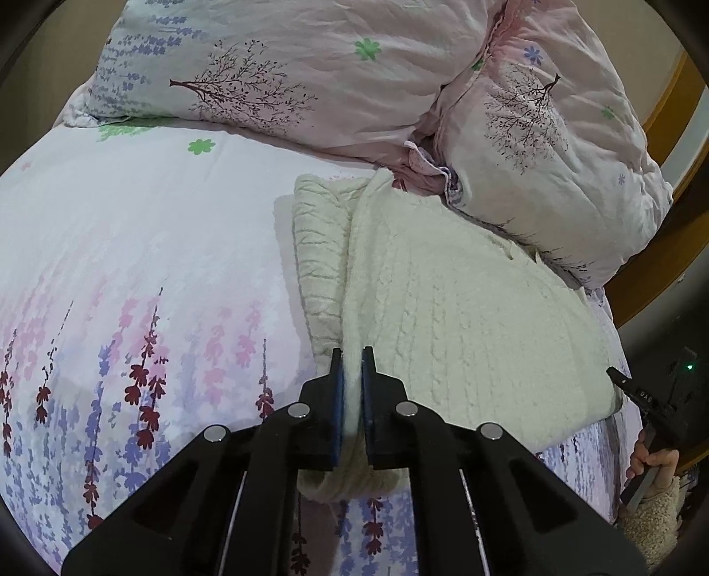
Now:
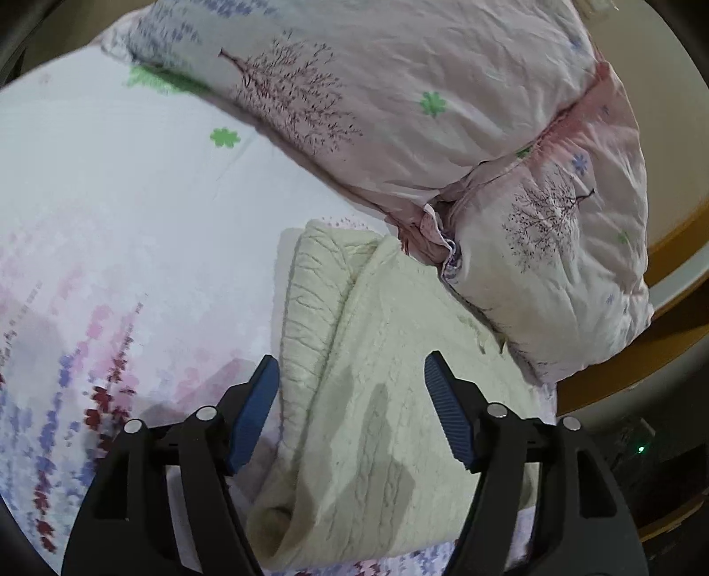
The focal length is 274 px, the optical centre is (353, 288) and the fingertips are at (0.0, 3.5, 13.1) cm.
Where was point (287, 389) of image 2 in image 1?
[313, 325]
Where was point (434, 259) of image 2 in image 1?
[436, 191]
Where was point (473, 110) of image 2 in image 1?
[408, 41]
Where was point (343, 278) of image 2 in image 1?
[341, 215]
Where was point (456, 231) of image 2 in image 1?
[446, 158]
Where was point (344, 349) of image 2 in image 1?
[359, 270]
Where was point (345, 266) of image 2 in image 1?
[340, 204]
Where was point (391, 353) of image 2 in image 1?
[407, 259]
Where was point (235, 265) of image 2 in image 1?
[238, 235]
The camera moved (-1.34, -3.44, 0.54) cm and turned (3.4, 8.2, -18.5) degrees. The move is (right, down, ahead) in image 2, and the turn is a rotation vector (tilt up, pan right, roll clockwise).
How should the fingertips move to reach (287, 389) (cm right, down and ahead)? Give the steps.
Same point in image 1: (313, 325)
Lens distortion: too large to triangulate
Depth by eye ≈ 12.0 cm
Right of the camera ≈ -3.1 cm
Down from the camera ≈ 4.8 cm
Offset = (right, down, depth) − fingertips = (-3.1, 4.8, 12.0) − (0.0, 3.5, 13.1) = (-3.1, 1.3, -1.1) cm
Between the fingers? maybe
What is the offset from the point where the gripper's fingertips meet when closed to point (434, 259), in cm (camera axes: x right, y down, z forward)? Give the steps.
Same point in image 1: (436, 191)
Lens distortion: too large to triangulate
Depth by eye ≈ 30.8 cm
Right of the camera ≈ 9.5 cm
Down from the camera ≈ -3.3 cm
Offset = (right, down, depth) − fingertips = (9.5, -3.3, 30.8) − (0.0, 3.5, 13.1) = (9.5, -6.8, 17.7) cm
Between the fingers? no
